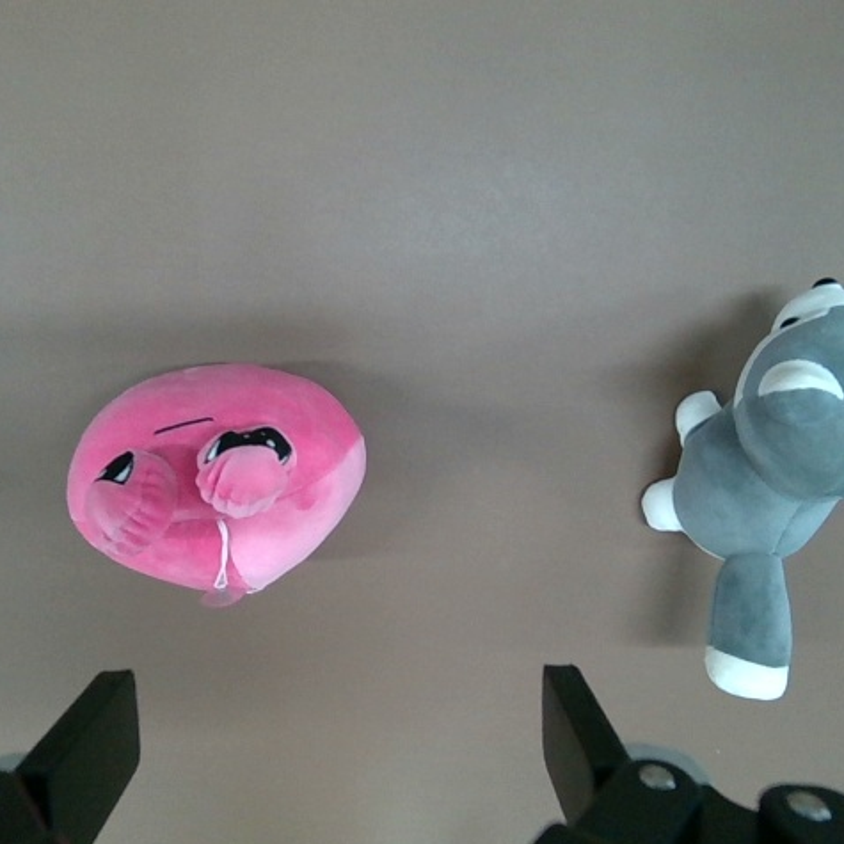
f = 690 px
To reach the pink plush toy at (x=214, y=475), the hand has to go left.
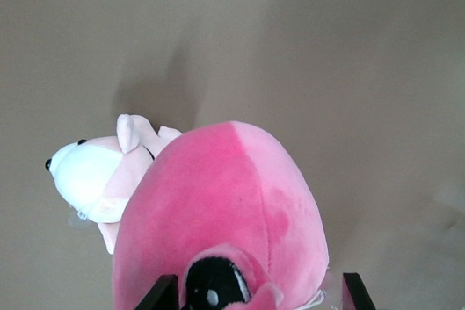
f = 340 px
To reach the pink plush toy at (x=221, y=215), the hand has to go left.
